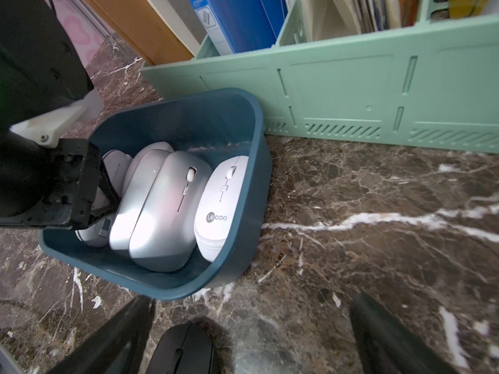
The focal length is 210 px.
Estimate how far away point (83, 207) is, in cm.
16.3
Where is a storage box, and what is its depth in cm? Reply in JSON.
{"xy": [210, 125], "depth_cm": 22.9}
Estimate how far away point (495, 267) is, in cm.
12.3
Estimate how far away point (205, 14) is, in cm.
16.7
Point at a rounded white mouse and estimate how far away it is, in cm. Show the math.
Pixel: (220, 196)
Endpoints: (203, 256), (230, 158)
Span in the image = √((230 − 203)² + (256 − 158)²) = 102 px
Physical span ≈ 9.1 cm
Depth = focal length × physical span / span in the image = 210 × 9.1 / 102 = 18.7 cm
